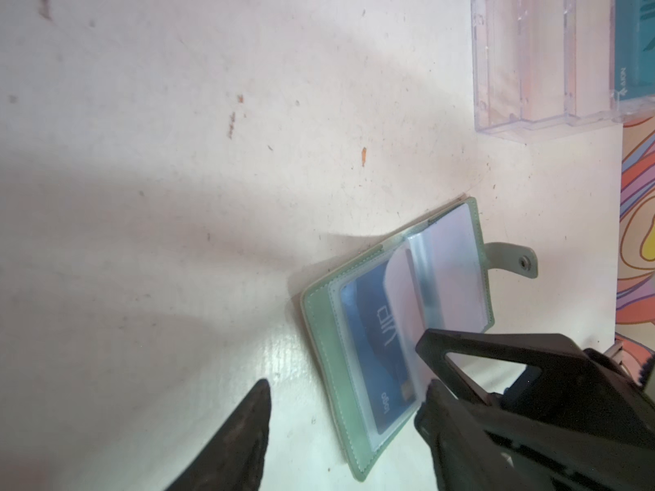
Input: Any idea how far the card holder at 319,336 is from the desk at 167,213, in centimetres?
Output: approximately 7.8 cm
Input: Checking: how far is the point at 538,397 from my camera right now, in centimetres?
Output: approximately 13.6 cm
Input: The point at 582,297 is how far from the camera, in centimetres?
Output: approximately 37.5 cm
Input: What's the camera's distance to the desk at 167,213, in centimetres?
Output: approximately 10.3 cm
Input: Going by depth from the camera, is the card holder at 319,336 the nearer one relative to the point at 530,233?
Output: yes
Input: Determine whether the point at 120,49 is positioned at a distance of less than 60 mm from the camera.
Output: no
